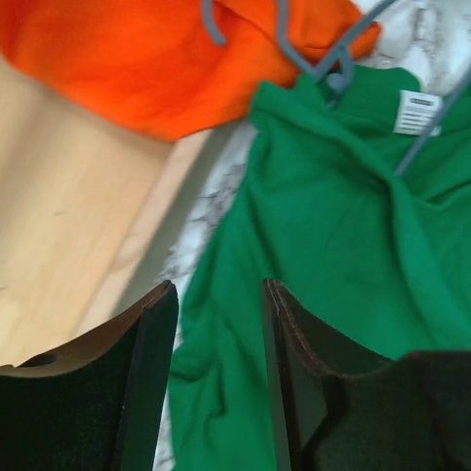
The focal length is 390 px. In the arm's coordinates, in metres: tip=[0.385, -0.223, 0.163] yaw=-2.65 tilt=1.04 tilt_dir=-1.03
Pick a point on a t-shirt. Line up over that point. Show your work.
T-shirt: at (381, 250)
Where the gripper would land: (239, 294)
Gap right in the image ≈ 0.087 m
Gap up in the image ≈ 0.025 m
Image right, in the arm's axes = (cos(yaw), sin(yaw)) = (cos(-2.65), sin(-2.65)) = (-0.882, -0.472)
Image up, in the arm's axes = (-sin(yaw), cos(yaw)) = (0.472, -0.882)
Move = gap right * image right + gap up * image up = 0.087 * (-0.882, -0.472) + 0.025 * (0.472, -0.882) = (-0.065, -0.063) m
New position = tip + move = (0.385, -0.223) + (-0.065, -0.063) = (0.320, -0.286) m
Length of the move = sqrt((-0.065)^2 + (-0.063)^2) = 0.091 m
Lined up before moving (within 0.02 m)? 0.091 >= 0.02, so no
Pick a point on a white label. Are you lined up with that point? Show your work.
White label: at (417, 107)
Where the gripper would land: (239, 294)
Gap right in the image ≈ 0.131 m
Gap up in the image ≈ 0.134 m
Image right, in the arm's axes = (cos(yaw), sin(yaw)) = (cos(-2.65), sin(-2.65)) = (-0.882, -0.472)
Image up, in the arm's axes = (-sin(yaw), cos(yaw)) = (0.472, -0.882)
Move = gap right * image right + gap up * image up = 0.131 * (-0.882, -0.472) + 0.134 * (0.472, -0.882) = (-0.052, -0.180) m
New position = tip + move = (0.385, -0.223) + (-0.052, -0.180) = (0.333, -0.403) m
Length of the move = sqrt((-0.052)^2 + (-0.180)^2) = 0.187 m
Lined up (within 0.02 m)? 0.187 >= 0.02, so no
